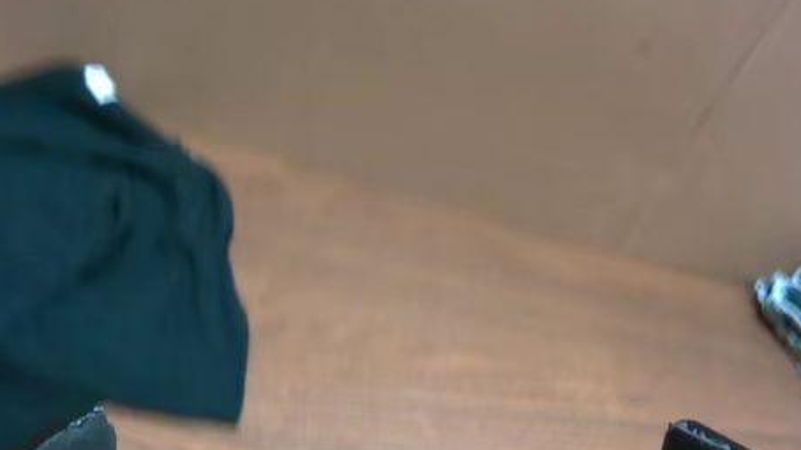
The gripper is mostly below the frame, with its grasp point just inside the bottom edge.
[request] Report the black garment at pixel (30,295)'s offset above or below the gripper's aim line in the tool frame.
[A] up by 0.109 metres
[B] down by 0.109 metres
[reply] B
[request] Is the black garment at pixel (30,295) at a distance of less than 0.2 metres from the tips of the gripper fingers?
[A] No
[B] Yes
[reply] A
